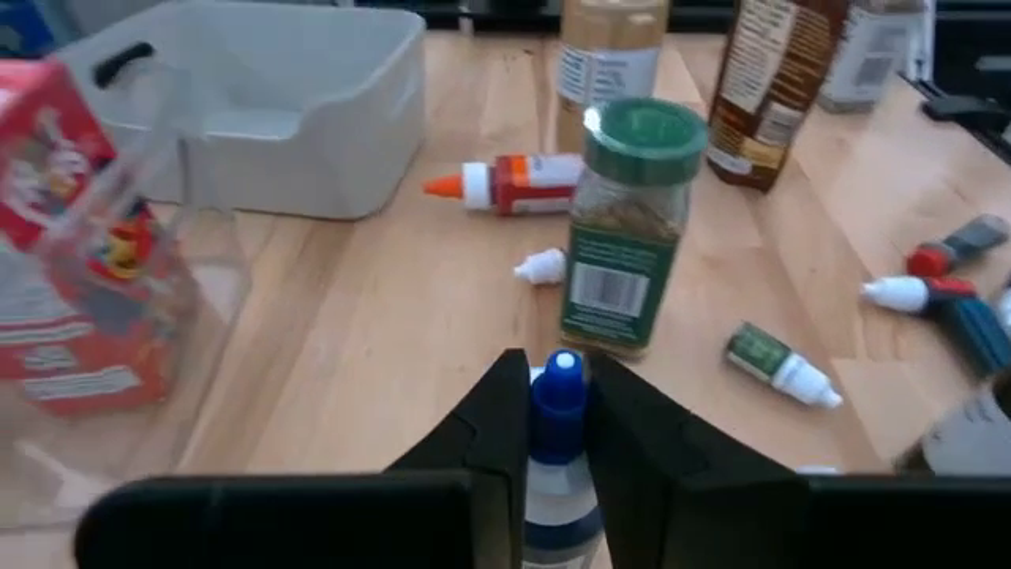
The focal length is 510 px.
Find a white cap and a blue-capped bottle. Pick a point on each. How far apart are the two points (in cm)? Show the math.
White cap: pixel (476, 168), depth ≈ 30.2 cm
Blue-capped bottle: pixel (563, 528), depth ≈ 10.3 cm
Difference across the image ≈ 12.3 cm
Depth difference = 30.2 − 10.3 = 19.9 cm
Total distance = √(difference across the image² + depth difference²) = √(12.3² + 19.9²) = 23.4 cm
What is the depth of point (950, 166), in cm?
36.0
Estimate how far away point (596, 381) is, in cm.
8.8
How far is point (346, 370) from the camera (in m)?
0.235
